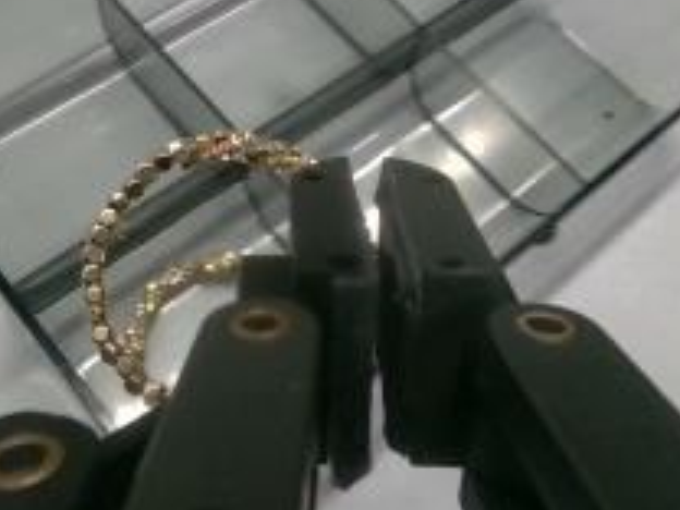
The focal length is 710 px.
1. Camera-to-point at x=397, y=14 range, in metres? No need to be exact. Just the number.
0.19
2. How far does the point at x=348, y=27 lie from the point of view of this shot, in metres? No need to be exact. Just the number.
0.21
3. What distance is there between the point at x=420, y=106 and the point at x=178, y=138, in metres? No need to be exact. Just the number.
0.07
